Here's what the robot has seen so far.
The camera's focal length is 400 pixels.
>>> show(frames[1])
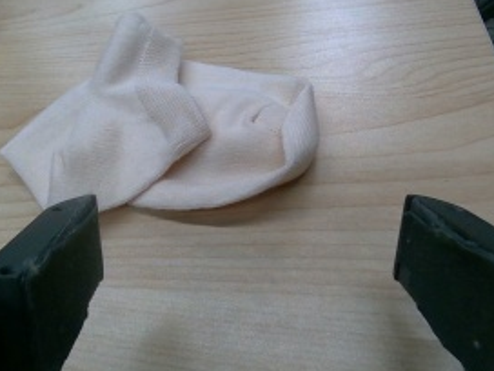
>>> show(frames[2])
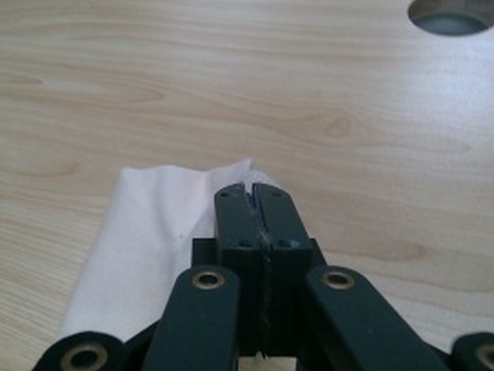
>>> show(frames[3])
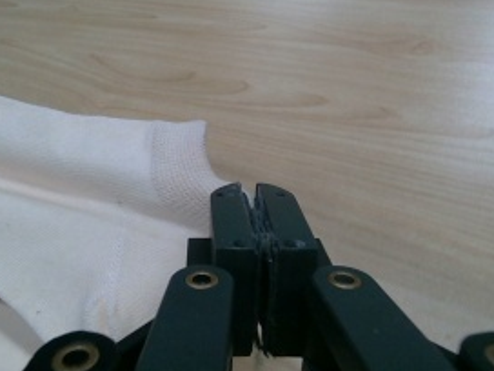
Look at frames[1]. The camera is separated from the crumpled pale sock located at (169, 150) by 6 in.
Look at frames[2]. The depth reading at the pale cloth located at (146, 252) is 6 in.
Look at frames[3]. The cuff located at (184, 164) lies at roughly 5 in from the camera.
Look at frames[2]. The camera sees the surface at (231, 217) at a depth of 4 in.
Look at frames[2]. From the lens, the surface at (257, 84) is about 9 in away.
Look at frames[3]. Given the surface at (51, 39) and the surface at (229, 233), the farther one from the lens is the surface at (51, 39).
